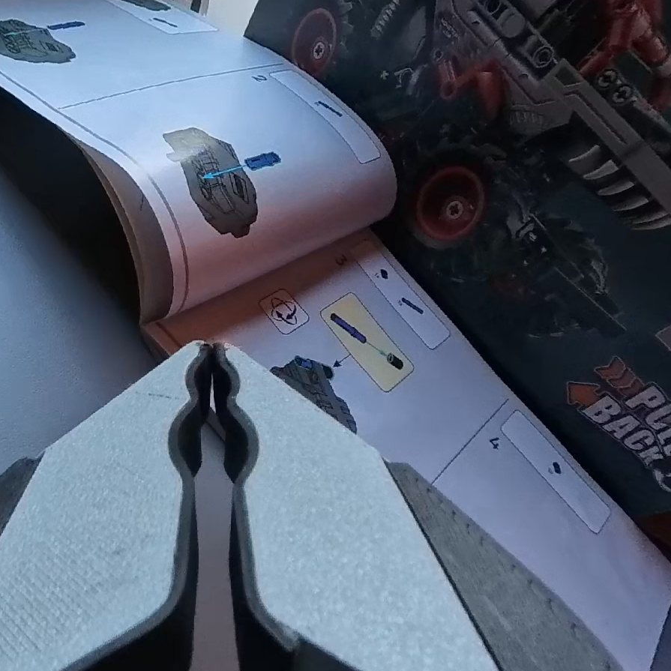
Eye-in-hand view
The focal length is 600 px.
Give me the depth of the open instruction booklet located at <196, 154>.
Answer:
18.8 cm from the camera.
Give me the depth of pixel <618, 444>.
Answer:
25.8 cm from the camera.
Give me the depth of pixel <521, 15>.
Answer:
22.2 cm from the camera.
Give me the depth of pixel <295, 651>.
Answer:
6.5 cm from the camera.
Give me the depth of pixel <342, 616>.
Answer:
7.0 cm from the camera.
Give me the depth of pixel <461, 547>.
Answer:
8.3 cm from the camera.
